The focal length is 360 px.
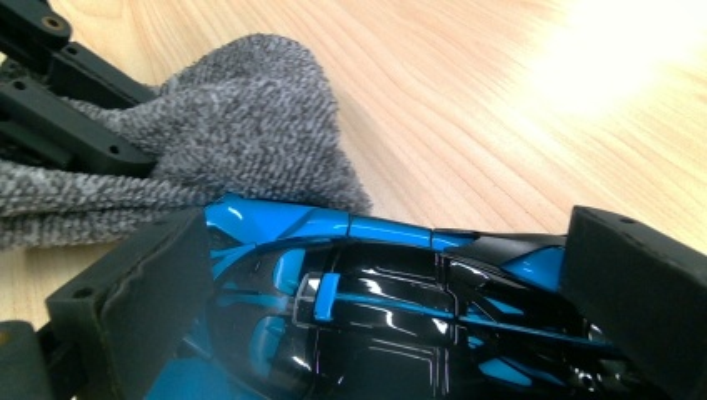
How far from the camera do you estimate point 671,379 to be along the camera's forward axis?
0.06 meters

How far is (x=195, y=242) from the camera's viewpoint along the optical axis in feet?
0.25

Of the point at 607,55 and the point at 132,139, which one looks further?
the point at 607,55

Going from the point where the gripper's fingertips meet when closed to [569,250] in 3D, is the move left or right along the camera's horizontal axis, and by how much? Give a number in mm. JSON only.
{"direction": "right", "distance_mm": 41}

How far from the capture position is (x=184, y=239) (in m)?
0.07

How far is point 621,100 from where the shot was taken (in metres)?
0.18

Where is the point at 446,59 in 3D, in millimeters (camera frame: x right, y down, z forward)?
(51, -77, 199)

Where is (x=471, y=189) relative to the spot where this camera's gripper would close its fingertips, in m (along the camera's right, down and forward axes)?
(0.038, -0.011, 0.033)

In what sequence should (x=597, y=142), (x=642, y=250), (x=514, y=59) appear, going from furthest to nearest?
(x=514, y=59) → (x=597, y=142) → (x=642, y=250)

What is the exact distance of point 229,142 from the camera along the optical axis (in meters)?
0.11

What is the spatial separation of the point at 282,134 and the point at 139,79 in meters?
0.13

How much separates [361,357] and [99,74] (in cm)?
11.7

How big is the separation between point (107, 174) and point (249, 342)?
0.07 meters

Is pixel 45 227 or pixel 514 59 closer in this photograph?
pixel 45 227

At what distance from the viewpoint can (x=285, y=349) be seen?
8.2 centimetres

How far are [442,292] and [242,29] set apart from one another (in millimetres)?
200

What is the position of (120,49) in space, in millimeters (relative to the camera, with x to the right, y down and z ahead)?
(-131, -85, 203)

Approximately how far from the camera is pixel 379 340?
79 mm

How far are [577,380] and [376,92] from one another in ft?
0.47

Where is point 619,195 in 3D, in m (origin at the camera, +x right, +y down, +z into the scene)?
(0.106, -0.001, 0.143)

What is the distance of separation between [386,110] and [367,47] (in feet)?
0.18

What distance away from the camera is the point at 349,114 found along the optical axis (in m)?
0.17

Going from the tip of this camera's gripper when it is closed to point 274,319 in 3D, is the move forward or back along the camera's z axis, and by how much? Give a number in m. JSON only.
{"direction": "back", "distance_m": 0.026}

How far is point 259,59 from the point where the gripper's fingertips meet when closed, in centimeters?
7.3

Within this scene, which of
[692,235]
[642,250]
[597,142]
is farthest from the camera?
[597,142]

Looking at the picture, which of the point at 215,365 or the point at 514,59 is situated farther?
the point at 514,59

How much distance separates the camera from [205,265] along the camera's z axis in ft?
0.26
